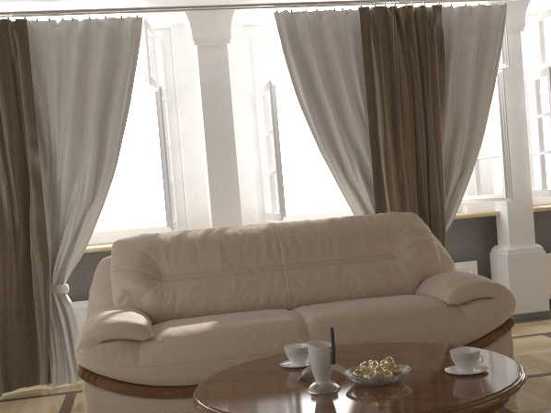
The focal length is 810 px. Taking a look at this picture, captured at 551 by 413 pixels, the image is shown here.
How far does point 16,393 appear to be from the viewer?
4898mm

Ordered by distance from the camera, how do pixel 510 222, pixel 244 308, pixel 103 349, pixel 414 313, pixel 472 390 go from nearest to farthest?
pixel 472 390
pixel 103 349
pixel 414 313
pixel 244 308
pixel 510 222

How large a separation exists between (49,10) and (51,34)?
15 centimetres

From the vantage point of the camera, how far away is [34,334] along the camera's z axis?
4.96 metres

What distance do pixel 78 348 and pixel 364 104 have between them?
8.27 ft

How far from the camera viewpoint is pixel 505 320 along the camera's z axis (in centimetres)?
394

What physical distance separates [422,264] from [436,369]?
5.33ft

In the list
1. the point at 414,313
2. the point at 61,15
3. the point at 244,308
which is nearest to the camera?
the point at 414,313

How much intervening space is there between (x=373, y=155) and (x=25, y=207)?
7.07 ft

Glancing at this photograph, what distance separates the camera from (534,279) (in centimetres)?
578

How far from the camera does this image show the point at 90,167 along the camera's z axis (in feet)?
16.3

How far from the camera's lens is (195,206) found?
5.80 metres

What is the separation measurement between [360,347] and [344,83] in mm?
2296

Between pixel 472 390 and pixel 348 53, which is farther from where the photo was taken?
pixel 348 53

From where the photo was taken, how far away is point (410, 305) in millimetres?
3943

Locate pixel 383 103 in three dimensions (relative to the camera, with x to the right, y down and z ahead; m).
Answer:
(0.68, -0.65, 5.14)

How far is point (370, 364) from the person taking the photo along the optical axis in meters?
2.70

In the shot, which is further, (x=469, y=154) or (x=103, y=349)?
(x=469, y=154)

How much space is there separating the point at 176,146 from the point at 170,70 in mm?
545

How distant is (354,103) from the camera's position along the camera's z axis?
206 inches

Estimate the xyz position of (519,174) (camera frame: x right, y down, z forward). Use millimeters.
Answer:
(1759, -229, 5809)

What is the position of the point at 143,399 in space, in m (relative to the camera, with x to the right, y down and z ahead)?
(-0.59, 0.87, 3.70)

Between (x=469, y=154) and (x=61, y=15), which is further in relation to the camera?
(x=469, y=154)
